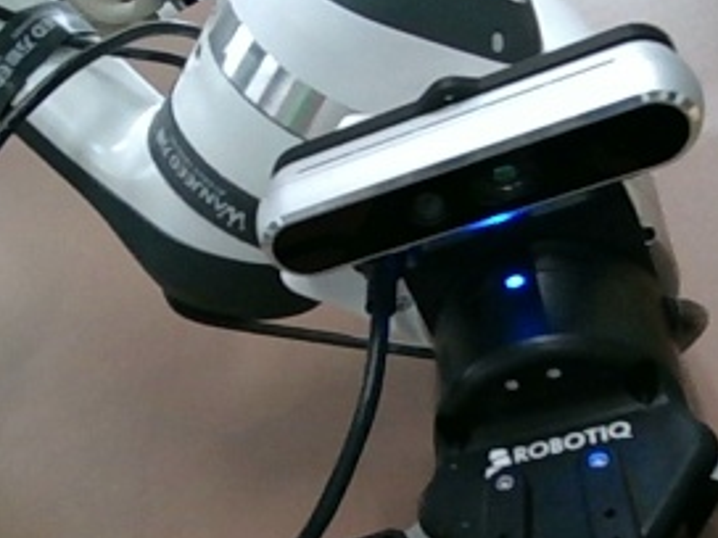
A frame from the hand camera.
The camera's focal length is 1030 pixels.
[request] how much farther is the spot at (x=207, y=291) compared to the spot at (x=497, y=338)
[reply] 10.0 cm
[request] In terms of depth, which comes first from the camera: the spot at (x=32, y=491) or the spot at (x=457, y=228)?
[reply] The spot at (x=457, y=228)
[request] Camera distance of the spot at (x=281, y=170)?
[reply] 26.2 cm
[request] Where along the depth axis is the spot at (x=186, y=481), counting from the camera?
[reply] 52.3 cm
